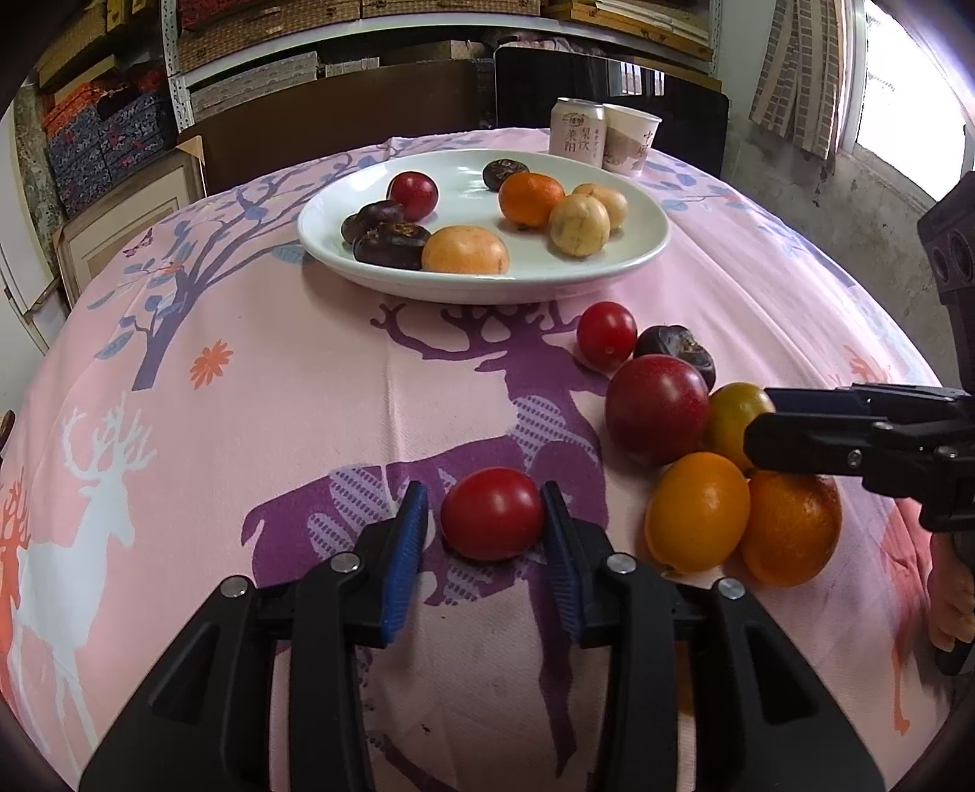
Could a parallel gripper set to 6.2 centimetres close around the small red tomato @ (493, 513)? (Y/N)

Y

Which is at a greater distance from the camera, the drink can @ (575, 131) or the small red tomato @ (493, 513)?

The drink can

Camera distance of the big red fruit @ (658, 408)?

About 11.6 centimetres

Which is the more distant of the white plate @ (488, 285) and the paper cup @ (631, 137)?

The paper cup

